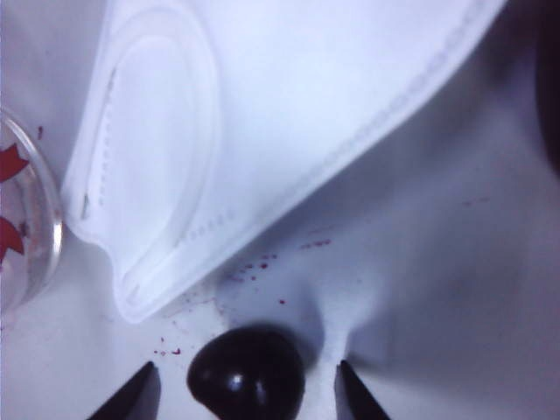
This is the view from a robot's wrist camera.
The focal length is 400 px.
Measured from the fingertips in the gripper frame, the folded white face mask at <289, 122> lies 1.0 cm right, 5.7 cm up and 0.7 cm forward.
